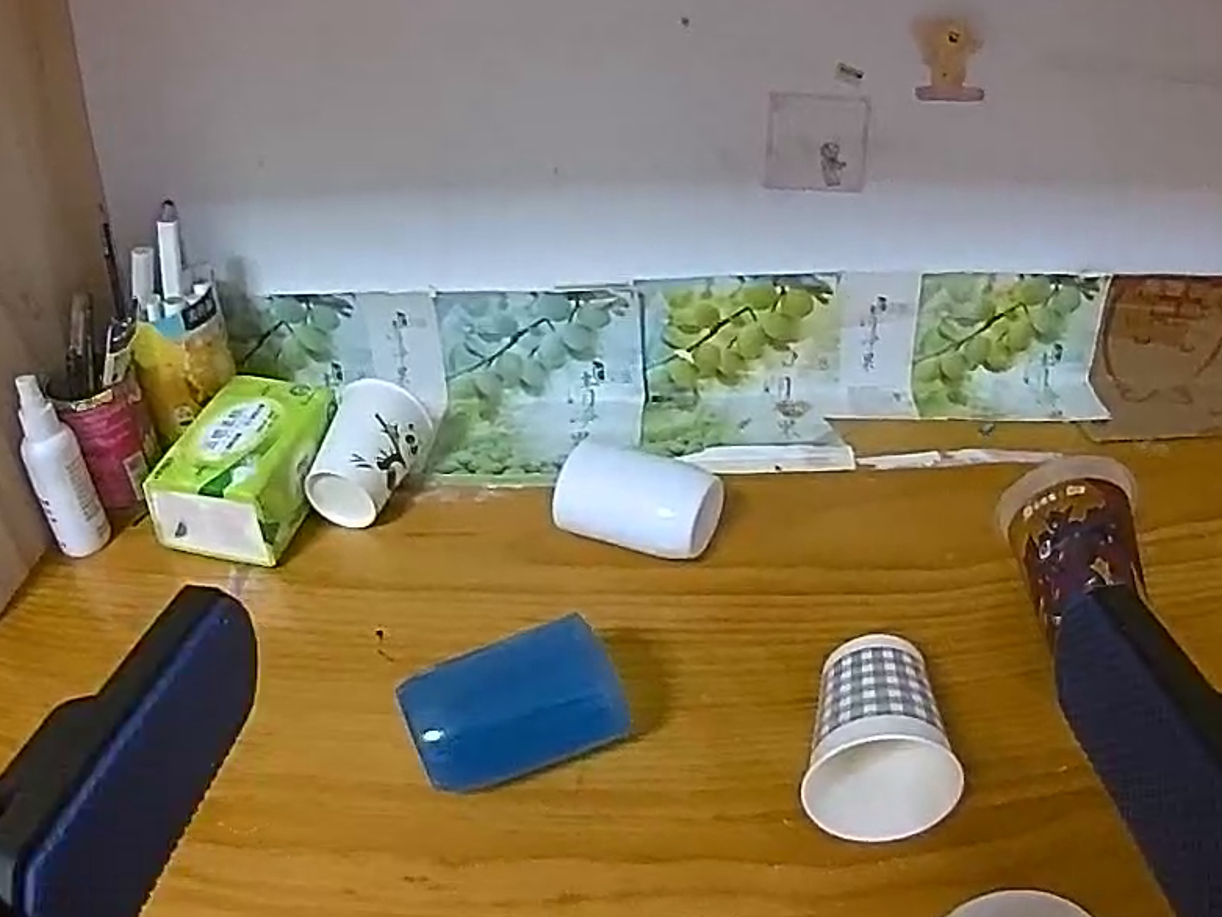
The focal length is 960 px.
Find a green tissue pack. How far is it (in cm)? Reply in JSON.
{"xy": [237, 470], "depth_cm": 56.5}
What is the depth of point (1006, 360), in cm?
72.7
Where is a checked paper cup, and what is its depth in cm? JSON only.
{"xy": [880, 736], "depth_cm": 37.0}
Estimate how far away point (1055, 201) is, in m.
0.666
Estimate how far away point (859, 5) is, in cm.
61.1
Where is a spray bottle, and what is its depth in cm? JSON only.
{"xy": [63, 470], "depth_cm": 55.7}
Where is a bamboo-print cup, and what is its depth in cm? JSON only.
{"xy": [368, 448], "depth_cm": 60.9}
